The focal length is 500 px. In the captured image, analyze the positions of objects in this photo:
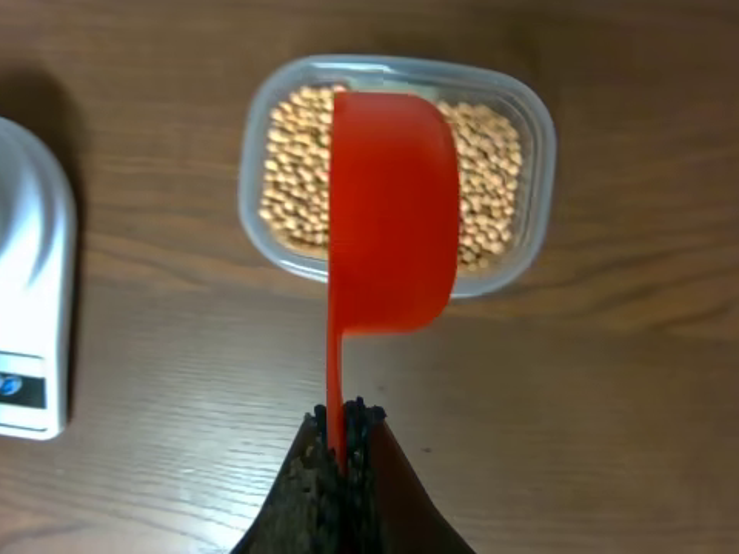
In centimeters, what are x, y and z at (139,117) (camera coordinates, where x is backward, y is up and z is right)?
(-33.4, 11.1, -16.0)

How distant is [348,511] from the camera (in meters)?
0.07

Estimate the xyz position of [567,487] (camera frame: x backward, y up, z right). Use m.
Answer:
(-0.335, -0.137, 0.128)

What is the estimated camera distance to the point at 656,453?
13.10 inches

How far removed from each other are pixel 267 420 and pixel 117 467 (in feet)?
0.38

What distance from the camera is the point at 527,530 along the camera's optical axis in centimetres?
33.7

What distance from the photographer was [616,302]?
330mm

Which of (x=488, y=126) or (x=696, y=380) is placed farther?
(x=696, y=380)

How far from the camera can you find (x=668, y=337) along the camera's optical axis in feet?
1.08

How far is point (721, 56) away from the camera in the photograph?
323 mm

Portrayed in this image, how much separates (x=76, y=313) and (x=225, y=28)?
0.23 meters

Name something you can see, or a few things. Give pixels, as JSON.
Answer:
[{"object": "scoop", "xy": [391, 216]}]

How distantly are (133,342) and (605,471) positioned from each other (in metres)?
0.33

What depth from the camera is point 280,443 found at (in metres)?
0.34

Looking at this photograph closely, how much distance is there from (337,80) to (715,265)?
0.851 ft

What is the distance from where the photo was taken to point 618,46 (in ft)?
1.06

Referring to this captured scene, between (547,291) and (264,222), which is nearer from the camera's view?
(264,222)

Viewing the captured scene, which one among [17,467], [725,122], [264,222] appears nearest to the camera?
[264,222]
